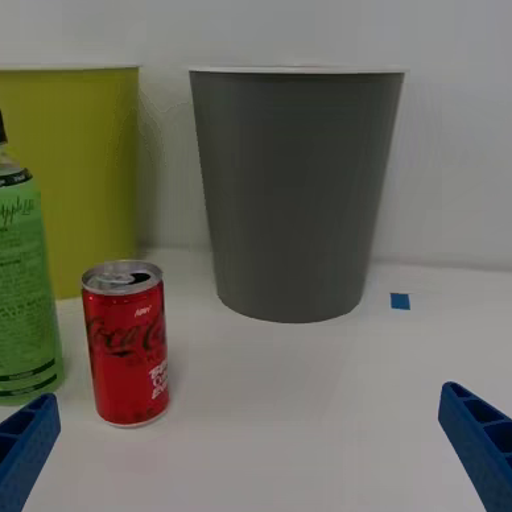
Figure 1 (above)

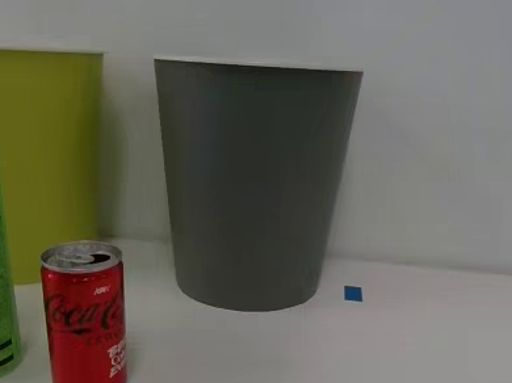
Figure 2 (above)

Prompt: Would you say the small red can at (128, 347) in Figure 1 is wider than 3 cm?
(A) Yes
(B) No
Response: A

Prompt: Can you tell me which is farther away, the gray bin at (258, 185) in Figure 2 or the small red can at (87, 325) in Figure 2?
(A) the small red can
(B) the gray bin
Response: B

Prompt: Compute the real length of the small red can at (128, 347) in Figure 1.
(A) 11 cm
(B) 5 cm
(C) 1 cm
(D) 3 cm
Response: A

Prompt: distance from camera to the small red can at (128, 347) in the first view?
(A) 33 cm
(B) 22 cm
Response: A

